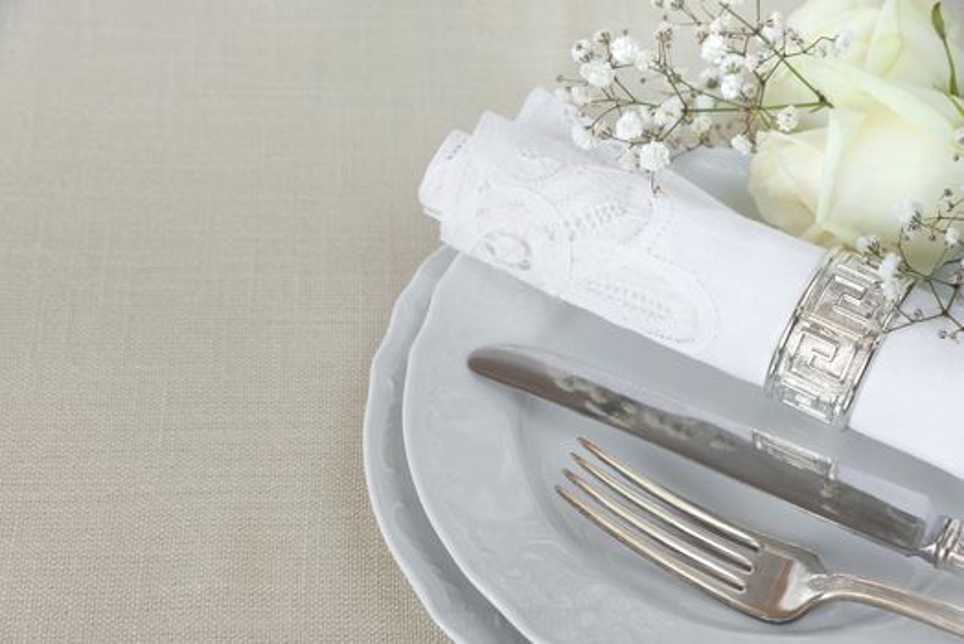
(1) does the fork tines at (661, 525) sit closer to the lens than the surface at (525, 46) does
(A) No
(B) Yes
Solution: B
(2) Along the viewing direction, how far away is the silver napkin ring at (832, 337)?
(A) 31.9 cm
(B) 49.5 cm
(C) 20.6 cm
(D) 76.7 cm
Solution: B
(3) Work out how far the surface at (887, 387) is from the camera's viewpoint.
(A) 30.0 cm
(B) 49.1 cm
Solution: B
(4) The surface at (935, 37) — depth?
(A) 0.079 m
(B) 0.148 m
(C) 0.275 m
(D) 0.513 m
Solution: D
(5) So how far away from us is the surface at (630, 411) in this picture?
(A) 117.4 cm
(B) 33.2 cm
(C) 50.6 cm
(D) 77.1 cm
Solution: C
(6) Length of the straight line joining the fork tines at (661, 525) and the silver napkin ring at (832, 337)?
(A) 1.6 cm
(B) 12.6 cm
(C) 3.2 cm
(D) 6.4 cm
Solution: D
